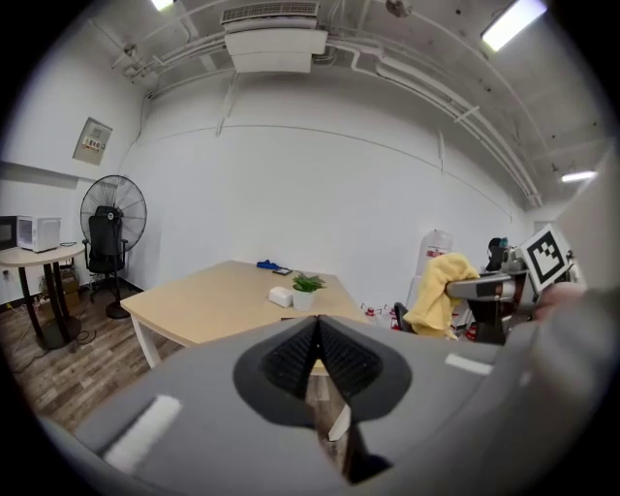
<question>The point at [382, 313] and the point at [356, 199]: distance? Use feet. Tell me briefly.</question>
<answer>Roughly 3.6ft.</answer>
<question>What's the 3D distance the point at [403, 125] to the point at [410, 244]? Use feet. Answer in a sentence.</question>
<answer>I get 4.5ft.</answer>
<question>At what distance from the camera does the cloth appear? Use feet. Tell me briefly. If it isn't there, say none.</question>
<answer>Close to 0.6ft.</answer>
